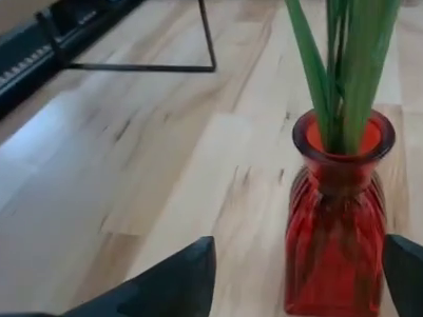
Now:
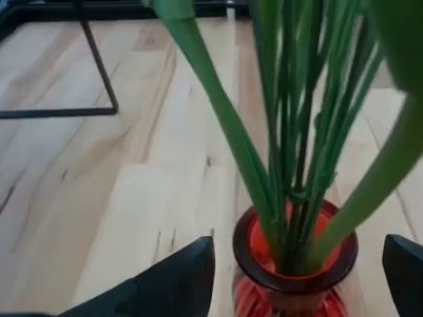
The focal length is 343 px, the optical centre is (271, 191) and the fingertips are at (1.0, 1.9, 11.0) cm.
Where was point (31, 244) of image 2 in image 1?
[137, 165]
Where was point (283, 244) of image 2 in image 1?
[331, 134]
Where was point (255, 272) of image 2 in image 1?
[309, 151]
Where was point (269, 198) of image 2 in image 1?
[325, 97]
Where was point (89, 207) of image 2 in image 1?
[182, 144]
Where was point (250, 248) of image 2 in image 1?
[307, 140]
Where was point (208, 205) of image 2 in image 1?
[282, 150]
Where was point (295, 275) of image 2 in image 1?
[339, 153]
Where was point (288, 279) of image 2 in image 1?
[333, 155]
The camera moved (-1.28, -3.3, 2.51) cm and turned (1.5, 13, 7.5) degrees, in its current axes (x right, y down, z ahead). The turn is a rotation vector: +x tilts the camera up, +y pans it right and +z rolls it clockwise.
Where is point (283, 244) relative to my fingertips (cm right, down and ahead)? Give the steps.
Same point in image 1: (331, 134)
Lens distortion: small
Corrected for the turn = (331, 134) rotated by (-1.5, -13, -7.5) degrees = (245, 142)
Disparity in y = 142 - 244 = -102 px
Pixels from centre = 142 - 191 = -49 px
Depth = (focal length * move down - pixels from centre * move ahead) / disparity = (343 * (-3.3) - (-49) * 2.51) / (-102) = (-1131.9 - (-122.99)) / (-102) = -1008.91 / (-102) = 9.9 cm
Right of the camera = (x - centre x) * depth / focal length = (283 - 271) * 9.9 / 343 = 0.3 cm
Down from the camera = (y - centre y) * depth / focal length = (244 - 191) * 9.9 / 343 = 1.5 cm
Offset = (right, down, depth) - fingertips = (0.3, 1.5, 9.9) - (1.0, 1.9, 11.0) = (-0.7, -0.4, -1.1) cm
Would closing now pinch that exact spot? yes
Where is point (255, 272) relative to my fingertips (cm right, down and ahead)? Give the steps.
Same point in image 1: (309, 151)
Lens distortion: small
Corrected for the turn = (309, 151) rotated by (-1.5, -13, -7.5) degrees = (226, 161)
Disparity in y = 161 - 272 = -111 px
Pixels from centre = 161 - 191 = -30 px
Depth = (focal length * move down - pixels from centre * move ahead) / disparity = (343 * (-3.3) - (-30) * 2.51) / (-111) = (-1131.9 - (-75.3)) / (-111) = -1056.6 / (-111) = 9.5 cm
Right of the camera = (x - centre x) * depth / focal length = (255 - 271) * 9.5 / 343 = -0.4 cm
Down from the camera = (y - centre y) * depth / focal length = (272 - 191) * 9.5 / 343 = 2.2 cm
Offset = (right, down, depth) - fingertips = (-0.4, 2.2, 9.5) - (1.0, 1.9, 11.0) = (-1.4, 0.3, -1.5) cm
Would closing now pinch that exact spot? yes
